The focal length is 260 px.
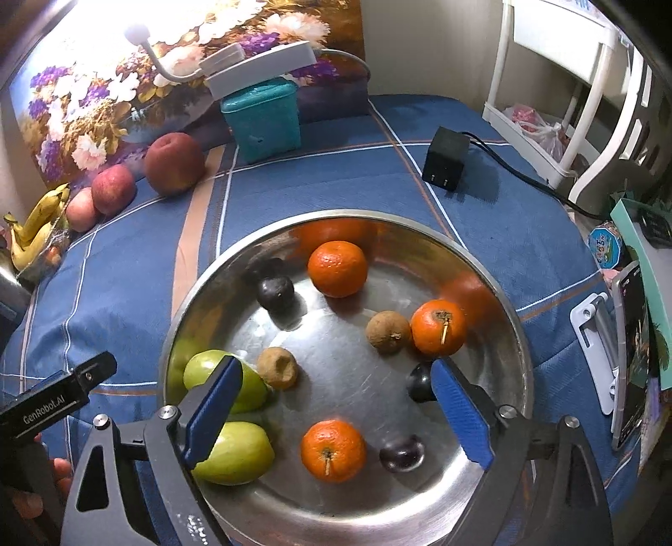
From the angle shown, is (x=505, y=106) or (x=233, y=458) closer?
(x=233, y=458)

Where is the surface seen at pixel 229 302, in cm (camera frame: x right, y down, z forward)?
(-7.5, 1.0, 17.4)

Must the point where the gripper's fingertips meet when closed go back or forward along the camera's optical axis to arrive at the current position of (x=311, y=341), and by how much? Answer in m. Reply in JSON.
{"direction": "forward", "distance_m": 0.042}

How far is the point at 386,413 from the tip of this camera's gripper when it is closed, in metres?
0.06

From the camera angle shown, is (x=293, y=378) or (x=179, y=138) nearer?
(x=293, y=378)

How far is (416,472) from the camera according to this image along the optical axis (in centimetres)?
12.6

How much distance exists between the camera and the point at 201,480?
0.353 feet

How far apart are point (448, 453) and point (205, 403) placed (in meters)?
0.14

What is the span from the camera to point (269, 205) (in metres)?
0.23

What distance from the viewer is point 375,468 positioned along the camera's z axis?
130 millimetres

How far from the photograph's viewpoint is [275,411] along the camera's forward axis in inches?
5.95

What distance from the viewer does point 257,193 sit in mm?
236

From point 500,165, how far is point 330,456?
0.35 meters

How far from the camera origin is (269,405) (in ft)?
0.50

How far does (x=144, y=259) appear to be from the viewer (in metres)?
0.21

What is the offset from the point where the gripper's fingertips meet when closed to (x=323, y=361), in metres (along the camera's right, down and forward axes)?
(-0.009, 0.011, 0.036)

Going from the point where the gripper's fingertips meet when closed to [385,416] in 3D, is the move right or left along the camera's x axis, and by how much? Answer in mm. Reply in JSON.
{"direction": "right", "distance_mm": 31}

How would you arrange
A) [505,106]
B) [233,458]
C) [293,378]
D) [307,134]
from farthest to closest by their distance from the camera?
1. [505,106]
2. [307,134]
3. [293,378]
4. [233,458]

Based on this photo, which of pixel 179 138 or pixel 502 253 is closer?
pixel 502 253

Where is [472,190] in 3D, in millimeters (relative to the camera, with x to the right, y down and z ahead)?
(143, -102, 226)

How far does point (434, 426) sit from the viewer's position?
0.14 m

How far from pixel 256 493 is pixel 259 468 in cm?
3.4

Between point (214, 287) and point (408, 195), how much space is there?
0.605ft

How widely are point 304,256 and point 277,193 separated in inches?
3.47

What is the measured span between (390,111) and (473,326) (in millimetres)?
327

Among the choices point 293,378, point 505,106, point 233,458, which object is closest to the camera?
point 233,458

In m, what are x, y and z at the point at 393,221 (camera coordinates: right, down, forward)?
(0.040, -0.047, 0.171)
